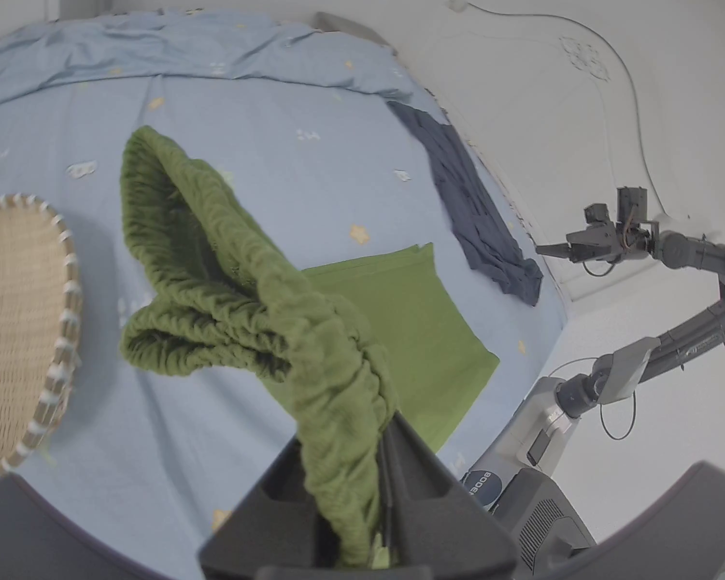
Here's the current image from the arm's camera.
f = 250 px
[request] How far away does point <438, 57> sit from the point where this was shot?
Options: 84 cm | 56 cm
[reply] 84 cm
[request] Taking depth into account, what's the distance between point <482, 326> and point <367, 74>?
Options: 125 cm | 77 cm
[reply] 77 cm
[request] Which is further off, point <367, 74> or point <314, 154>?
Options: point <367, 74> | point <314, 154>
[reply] point <367, 74>
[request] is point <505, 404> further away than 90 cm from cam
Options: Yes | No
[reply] No
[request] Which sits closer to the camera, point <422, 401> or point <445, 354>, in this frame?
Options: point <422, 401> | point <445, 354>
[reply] point <422, 401>
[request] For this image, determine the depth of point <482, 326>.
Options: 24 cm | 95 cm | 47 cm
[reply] 47 cm
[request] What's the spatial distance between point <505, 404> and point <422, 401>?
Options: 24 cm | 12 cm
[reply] 24 cm
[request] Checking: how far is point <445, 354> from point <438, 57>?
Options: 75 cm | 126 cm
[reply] 126 cm
